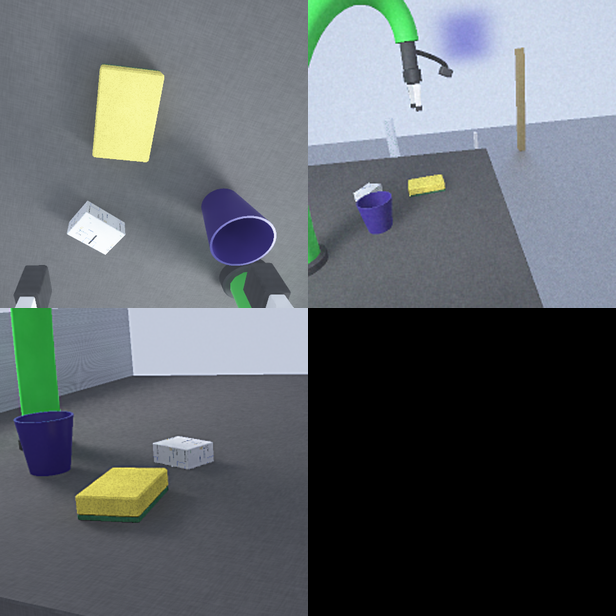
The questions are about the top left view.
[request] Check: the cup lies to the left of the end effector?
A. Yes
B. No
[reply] B.
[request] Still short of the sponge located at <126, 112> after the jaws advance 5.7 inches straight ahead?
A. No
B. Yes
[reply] B.
